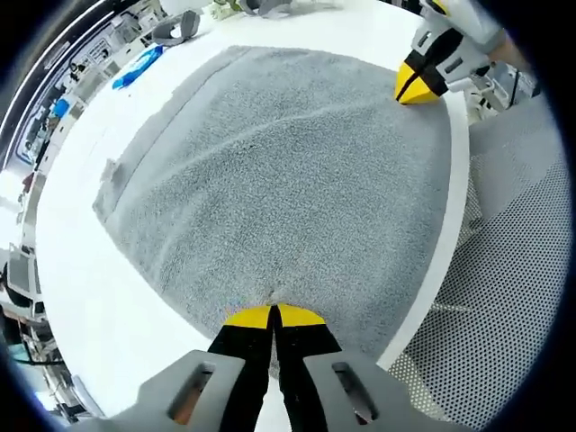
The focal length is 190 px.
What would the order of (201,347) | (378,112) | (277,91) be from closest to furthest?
1. (201,347)
2. (378,112)
3. (277,91)

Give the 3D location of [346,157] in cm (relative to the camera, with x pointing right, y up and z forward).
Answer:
(5.3, 5.0, 14.3)

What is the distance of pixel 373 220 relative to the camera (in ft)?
0.420

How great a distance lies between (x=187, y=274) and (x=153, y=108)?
260mm

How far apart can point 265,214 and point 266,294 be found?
0.188 ft

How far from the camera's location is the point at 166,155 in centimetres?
17.1

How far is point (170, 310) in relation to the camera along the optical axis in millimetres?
127

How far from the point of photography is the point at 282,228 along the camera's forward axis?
13.5 centimetres

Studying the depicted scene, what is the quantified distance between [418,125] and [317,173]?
0.449ft

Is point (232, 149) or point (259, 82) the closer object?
point (232, 149)

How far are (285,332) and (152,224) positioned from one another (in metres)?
0.152

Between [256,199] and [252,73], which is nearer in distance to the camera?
[256,199]

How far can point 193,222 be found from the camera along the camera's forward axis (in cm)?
14.4

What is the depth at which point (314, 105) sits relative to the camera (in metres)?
0.162

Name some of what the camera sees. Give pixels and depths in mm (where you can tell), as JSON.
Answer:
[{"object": "grey terry towel", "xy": [288, 171], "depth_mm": 145}, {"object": "white table", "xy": [117, 297]}]

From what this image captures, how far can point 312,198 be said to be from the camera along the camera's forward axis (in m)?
0.138

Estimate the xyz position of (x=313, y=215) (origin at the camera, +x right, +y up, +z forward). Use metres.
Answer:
(0.023, 0.003, 0.134)

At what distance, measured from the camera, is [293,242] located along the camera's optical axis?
0.131m
